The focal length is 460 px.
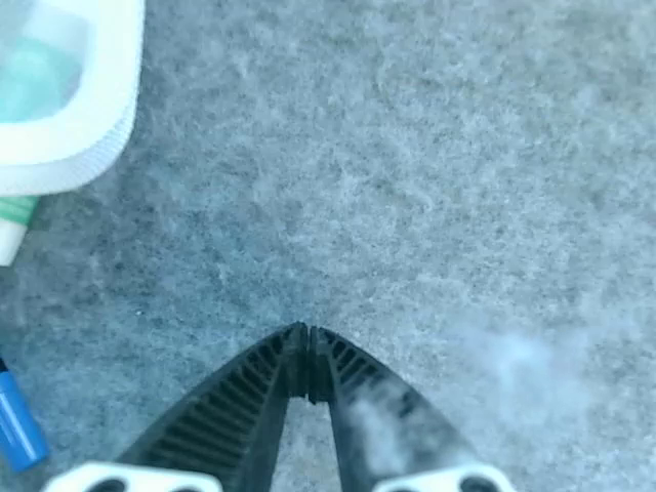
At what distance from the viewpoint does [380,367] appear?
106mm

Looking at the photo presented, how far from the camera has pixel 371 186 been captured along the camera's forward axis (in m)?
0.15

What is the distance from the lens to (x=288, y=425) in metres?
0.13

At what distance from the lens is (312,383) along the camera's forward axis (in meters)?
0.12

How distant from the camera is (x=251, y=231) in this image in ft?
0.46

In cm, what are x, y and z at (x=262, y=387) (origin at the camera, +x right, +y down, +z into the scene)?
(-1.7, 3.1, 10.1)

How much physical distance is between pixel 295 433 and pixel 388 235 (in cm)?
6.5

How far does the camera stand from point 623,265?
14.8 cm

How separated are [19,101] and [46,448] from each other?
0.308 ft

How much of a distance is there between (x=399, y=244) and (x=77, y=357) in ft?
0.33

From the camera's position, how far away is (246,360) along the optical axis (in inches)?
4.22

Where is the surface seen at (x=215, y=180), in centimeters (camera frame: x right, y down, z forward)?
(-3.8, -2.0, 14.2)

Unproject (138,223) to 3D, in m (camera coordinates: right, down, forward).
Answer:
(-0.060, -0.007, 0.138)

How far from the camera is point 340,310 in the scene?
0.14 metres

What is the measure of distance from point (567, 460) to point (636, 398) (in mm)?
29

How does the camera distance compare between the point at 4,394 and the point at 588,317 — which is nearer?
the point at 4,394

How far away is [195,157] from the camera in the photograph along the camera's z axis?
5.61 inches

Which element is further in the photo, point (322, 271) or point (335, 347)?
point (322, 271)

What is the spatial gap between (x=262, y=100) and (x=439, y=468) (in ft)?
0.38

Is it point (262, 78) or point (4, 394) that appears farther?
point (262, 78)

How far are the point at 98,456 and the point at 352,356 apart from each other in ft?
0.26
